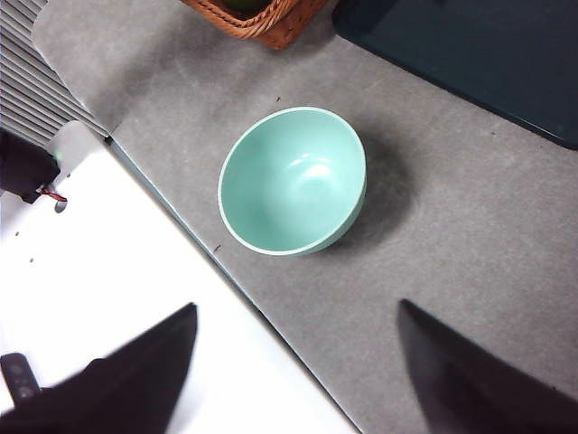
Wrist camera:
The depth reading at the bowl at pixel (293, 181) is 14 in.
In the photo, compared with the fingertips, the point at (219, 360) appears lower.
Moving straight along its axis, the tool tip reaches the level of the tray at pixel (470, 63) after 10 in.
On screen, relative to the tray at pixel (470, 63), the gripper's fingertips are lower.
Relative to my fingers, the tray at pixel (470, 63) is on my right.
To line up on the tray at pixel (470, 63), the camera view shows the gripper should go up.
